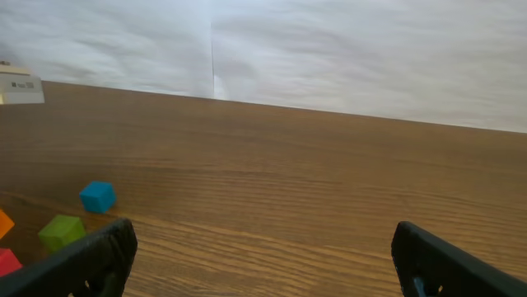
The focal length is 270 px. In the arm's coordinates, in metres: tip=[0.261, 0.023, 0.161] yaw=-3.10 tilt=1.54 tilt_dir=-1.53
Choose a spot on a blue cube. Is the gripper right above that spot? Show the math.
Blue cube: pixel (97, 196)
Spot straight below the gripper: below the picture
Error right in the picture ~ -0.195 m
Error up in the picture ~ 0.175 m
Picture right, in the arm's axes = (cos(yaw), sin(yaw)) = (cos(-3.10), sin(-3.10)) = (-0.999, -0.042)
Picture up, in the arm's axes = (-sin(yaw), cos(yaw)) = (0.042, -0.999)
Move = error right * picture right + error up * picture up = -0.195 * (-0.999, -0.042) + 0.175 * (0.042, -0.999) = (0.202, -0.167) m
Goal = tip + move = (0.261, 0.023) + (0.202, -0.167) = (0.463, -0.144) m
Length of the move = sqrt(0.202**2 + (-0.167)**2) = 0.262 m
Lined up (within 0.02 m)? 0.262 >= 0.02, so no
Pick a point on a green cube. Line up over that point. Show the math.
Green cube: pixel (61, 233)
Spot straight below the gripper: below the picture
Error right in the picture ~ -0.199 m
Error up in the picture ~ 0.117 m
Picture right, in the arm's axes = (cos(yaw), sin(yaw)) = (cos(-3.10), sin(-3.10)) = (-0.999, -0.042)
Picture up, in the arm's axes = (-sin(yaw), cos(yaw)) = (0.042, -0.999)
Move = error right * picture right + error up * picture up = -0.199 * (-0.999, -0.042) + 0.117 * (0.042, -0.999) = (0.204, -0.109) m
Goal = tip + move = (0.261, 0.023) + (0.204, -0.109) = (0.465, -0.086) m
Length of the move = sqrt(0.204**2 + (-0.109)**2) = 0.231 m
Lined up before the move (within 0.02 m)? 0.231 >= 0.02, so no
